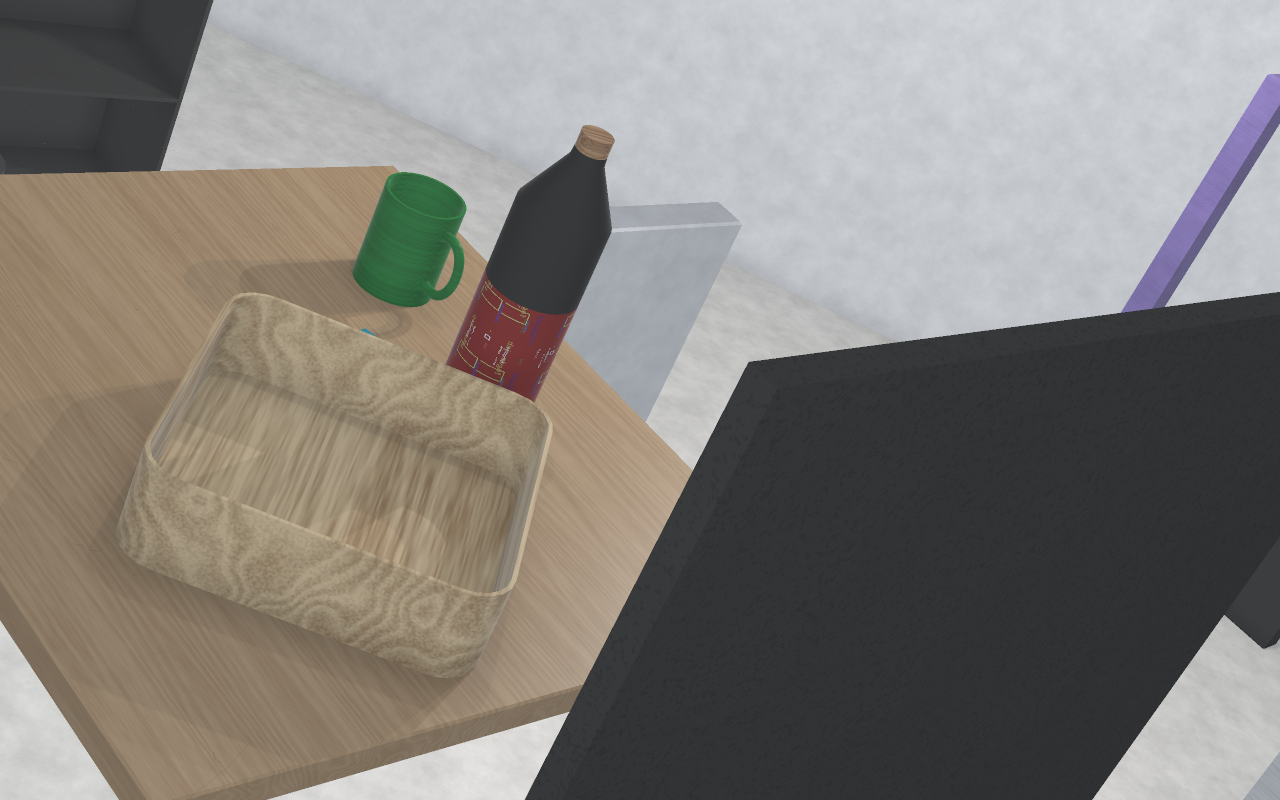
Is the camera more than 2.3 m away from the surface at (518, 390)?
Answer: No.
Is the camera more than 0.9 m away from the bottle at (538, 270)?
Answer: Yes.
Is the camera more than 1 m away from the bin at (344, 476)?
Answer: Yes.
